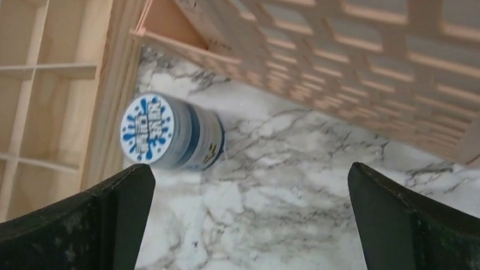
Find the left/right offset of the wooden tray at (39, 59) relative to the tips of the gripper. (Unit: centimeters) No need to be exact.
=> left by 26 cm
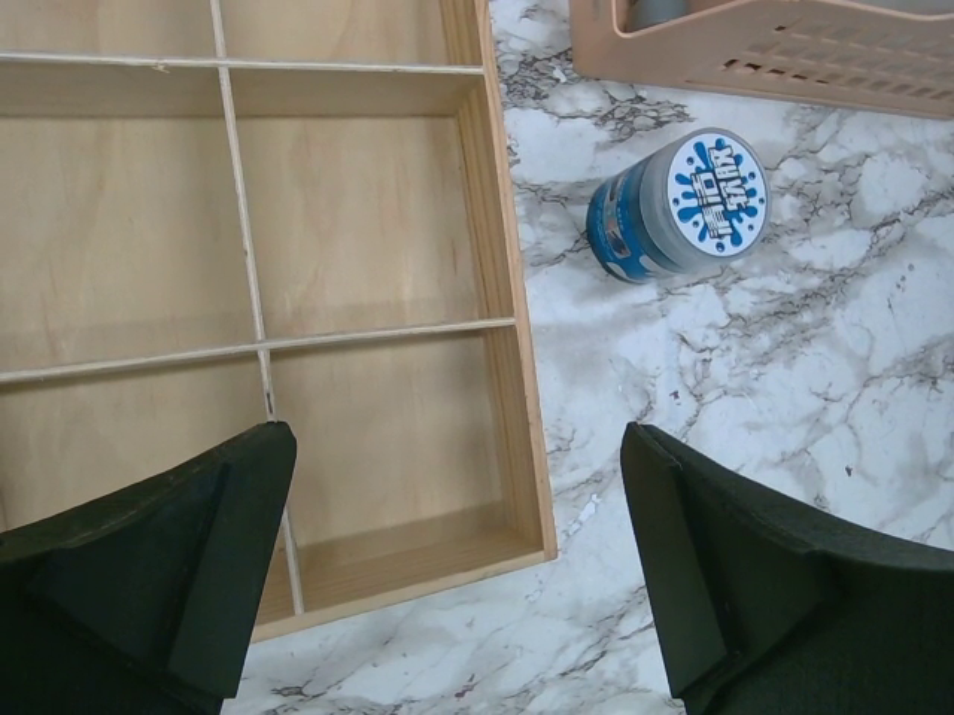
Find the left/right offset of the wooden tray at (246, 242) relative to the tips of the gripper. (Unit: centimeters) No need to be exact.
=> left by 8 cm
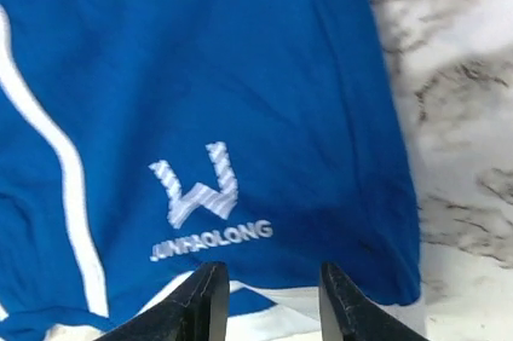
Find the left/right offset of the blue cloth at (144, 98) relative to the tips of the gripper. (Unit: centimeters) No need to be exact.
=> left by 5 cm
